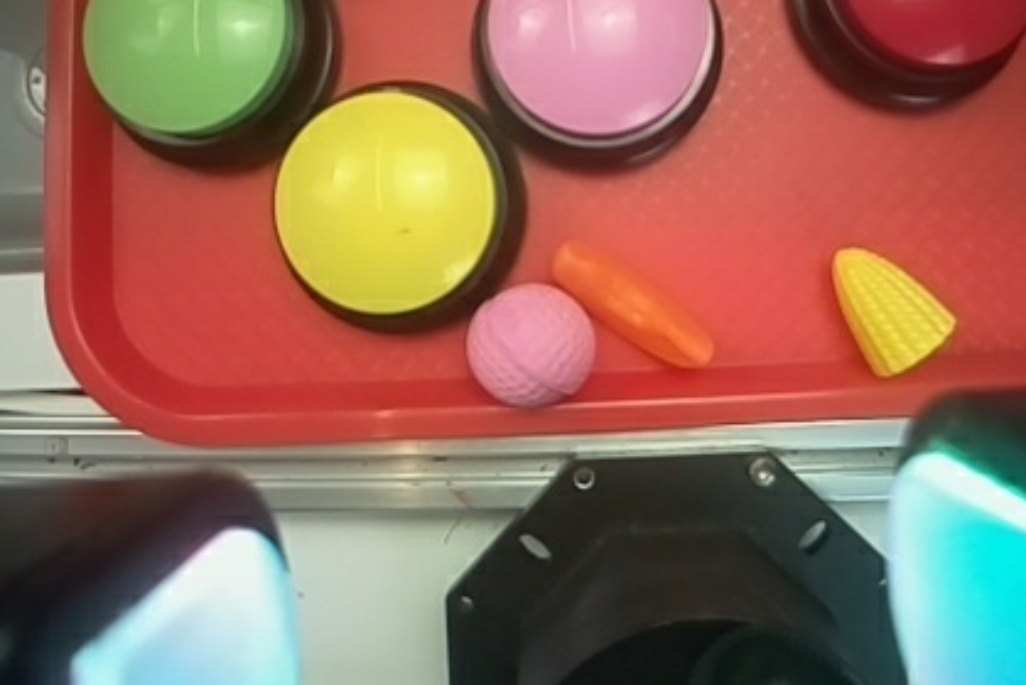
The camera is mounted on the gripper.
30 mm wide hole, the pink dimpled ball pass or not
Answer: no
width of the orange carrot-shaped toy near 636,305?
Answer: about 20 mm
What's the depth of the green button near 197,30 in this frame?
Answer: about 250 mm
What is the length of the yellow corn toy near 892,310 at its widest or tallest, whichever is longer?
Answer: about 44 mm
How far does the yellow corn toy near 892,310 lie from the point of view of this shot?
Answer: about 270 mm
What's the camera's distance to the yellow button near 389,200?
Answer: about 247 mm
Tell me how wide the yellow corn toy near 892,310 is.
Answer: about 28 mm
From end to end, how long is the orange carrot-shaped toy near 636,305?
Answer: about 61 mm
